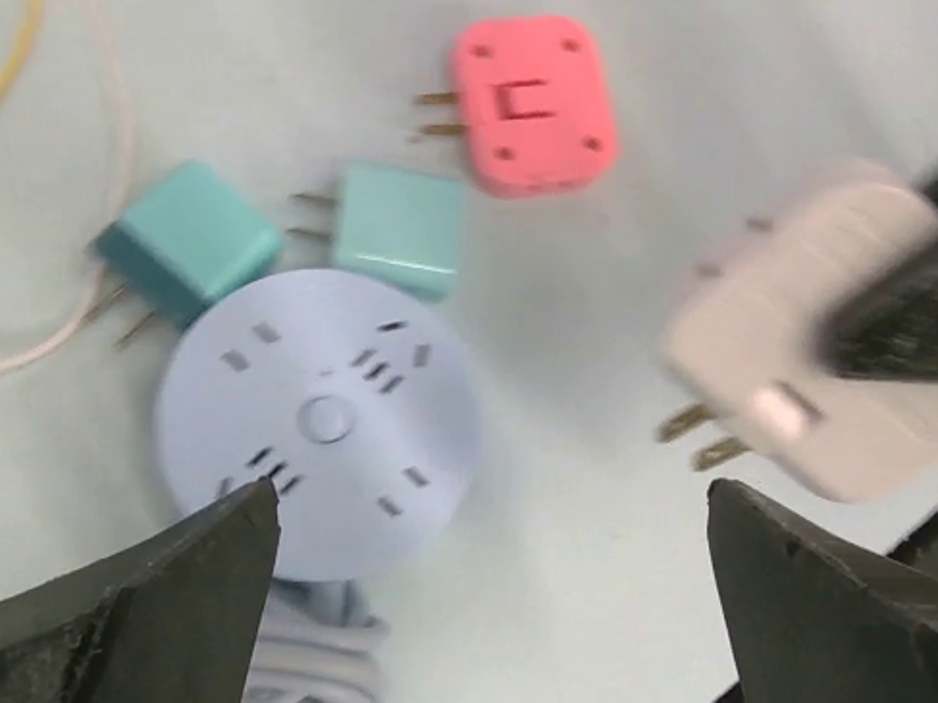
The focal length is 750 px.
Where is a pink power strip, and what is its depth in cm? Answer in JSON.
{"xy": [528, 78], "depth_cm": 28.3}
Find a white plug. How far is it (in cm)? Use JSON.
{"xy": [850, 438], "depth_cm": 15.3}
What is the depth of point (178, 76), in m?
0.27
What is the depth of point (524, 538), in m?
0.28
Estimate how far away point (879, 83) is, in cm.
34.5
